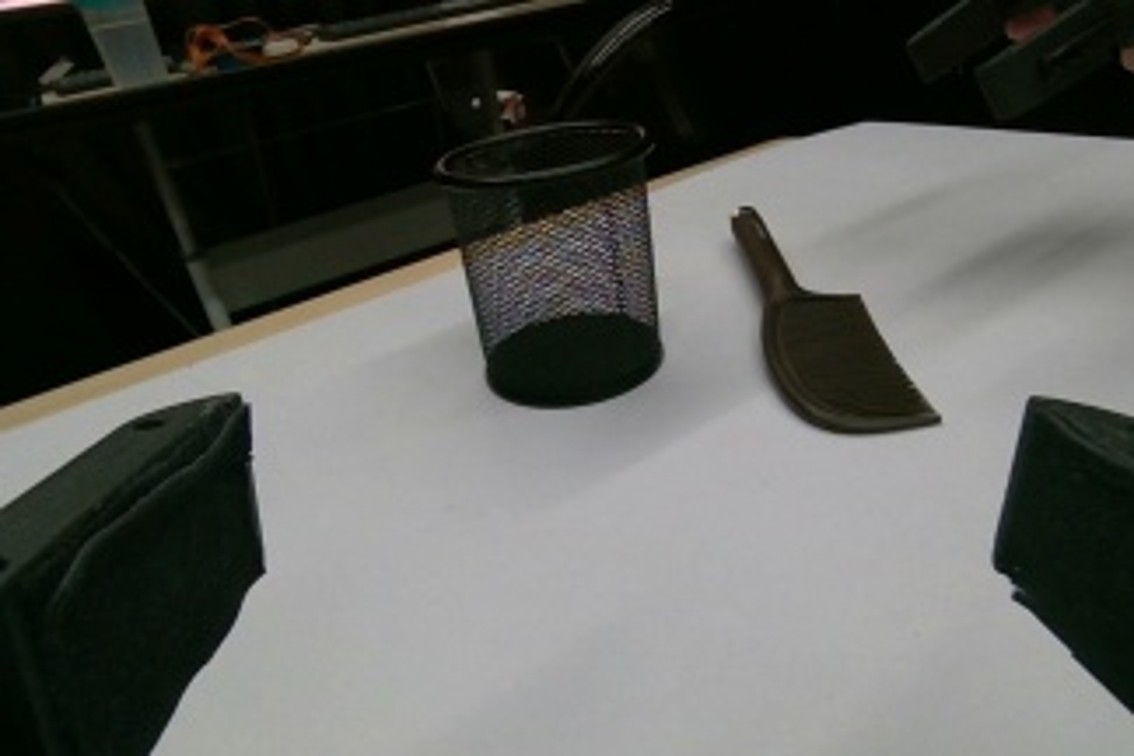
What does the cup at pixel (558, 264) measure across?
7.7 cm
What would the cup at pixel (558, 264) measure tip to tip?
12.3 cm
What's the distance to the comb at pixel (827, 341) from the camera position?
33.0 cm
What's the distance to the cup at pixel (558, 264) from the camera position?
29.8 cm
